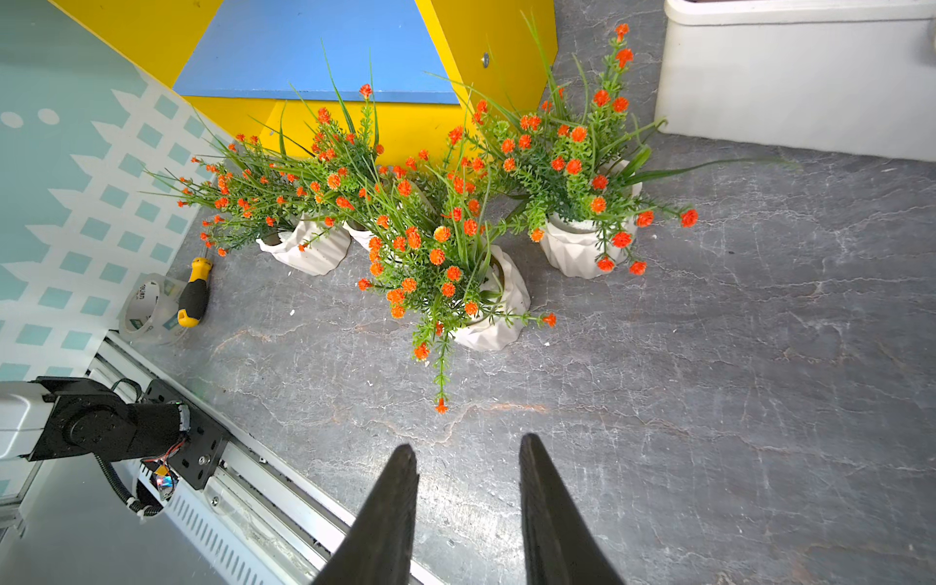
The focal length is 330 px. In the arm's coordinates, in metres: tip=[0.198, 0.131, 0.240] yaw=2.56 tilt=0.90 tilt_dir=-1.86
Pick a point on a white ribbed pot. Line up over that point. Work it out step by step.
White ribbed pot: at (570, 242)
Spot straight below the gripper: (549, 441)
Gap right in the picture: about 0.038 m
Gap up in the picture: about 0.141 m
Picture right, in the arm's axes = (cos(yaw), sin(yaw)) = (cos(2.56), sin(2.56)) = (-0.836, 0.549)
Picture up, in the arm's axes = (-sin(yaw), cos(yaw)) = (-0.549, -0.836)
Move = gap right * picture right + gap up * picture up = 0.038 * (-0.836, 0.549) + 0.141 * (-0.549, -0.836) = (-0.109, -0.097) m
New position = tip + move = (0.198, 0.131) + (-0.109, -0.097) = (0.089, 0.034) m
Length of the move = sqrt((-0.109)^2 + (-0.097)^2) = 0.146 m
Lined up before the move (within 0.02 m)? 0.146 >= 0.02, so no
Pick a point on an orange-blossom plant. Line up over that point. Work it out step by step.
Orange-blossom plant: at (437, 273)
Spot straight below the gripper: (549, 441)
Gap right in the picture: about -0.049 m
Gap up in the picture: about 0.100 m
Picture right, in the arm's axes = (cos(yaw), sin(yaw)) = (cos(2.56), sin(2.56)) = (-0.836, 0.549)
Picture up, in the arm's axes = (-sin(yaw), cos(yaw)) = (-0.549, -0.836)
Move = gap right * picture right + gap up * picture up = -0.049 * (-0.836, 0.549) + 0.100 * (-0.549, -0.836) = (-0.014, -0.111) m
New position = tip + move = (0.198, 0.131) + (-0.014, -0.111) = (0.184, 0.020) m
Length of the move = sqrt((-0.014)^2 + (-0.111)^2) = 0.112 m
Lined up before the move (within 0.02 m)? 0.112 >= 0.02, so no
